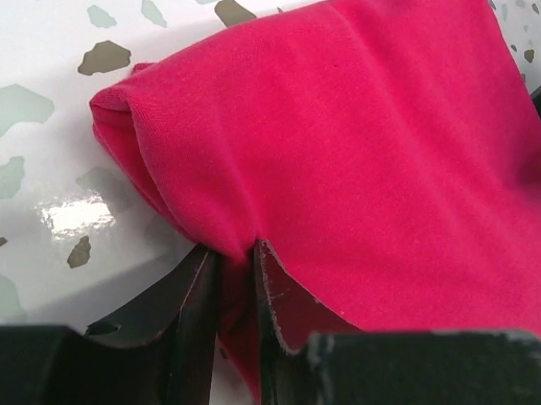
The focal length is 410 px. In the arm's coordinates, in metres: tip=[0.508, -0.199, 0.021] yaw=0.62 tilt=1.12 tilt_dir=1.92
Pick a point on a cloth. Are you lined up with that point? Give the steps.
Cloth: pixel (361, 133)
Where the gripper would land if it went straight down: (235, 245)
Gap right in the picture ≈ 0.053 m
Gap up in the picture ≈ 0.048 m
Picture right, in the arm's axes = (cos(yaw), sin(yaw)) = (cos(0.62), sin(0.62)) = (0.814, 0.581)
Picture up, in the arm's axes = (-sin(yaw), cos(yaw)) = (-0.581, 0.814)
Move = gap right · picture right + gap up · picture up = 0.053 · (0.814, 0.581) + 0.048 · (-0.581, 0.814) = (0.015, 0.070) m
Goal = tip + move = (0.508, -0.199) + (0.015, 0.070) = (0.523, -0.129) m
Distance to move = √(0.015² + 0.070²) = 0.072 m
Lined up (within 0.02 m)? 0.072 ≥ 0.02, so no
